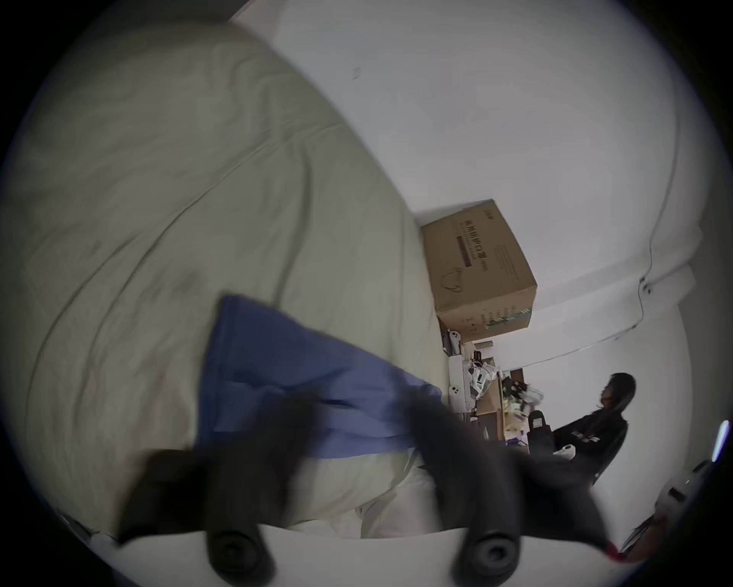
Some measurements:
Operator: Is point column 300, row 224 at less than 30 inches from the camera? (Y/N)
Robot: Y
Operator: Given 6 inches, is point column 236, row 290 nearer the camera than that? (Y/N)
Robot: N
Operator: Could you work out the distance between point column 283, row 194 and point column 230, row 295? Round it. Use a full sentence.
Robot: Point column 283, row 194 and point column 230, row 295 sit about 8 inches from each other.
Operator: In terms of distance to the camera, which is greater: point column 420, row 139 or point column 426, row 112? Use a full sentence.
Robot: Depth comparison of point column 420, row 139 and point column 426, row 112: the farther is point column 420, row 139.
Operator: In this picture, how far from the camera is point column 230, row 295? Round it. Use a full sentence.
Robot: From the lens, point column 230, row 295 is about 8 inches away.
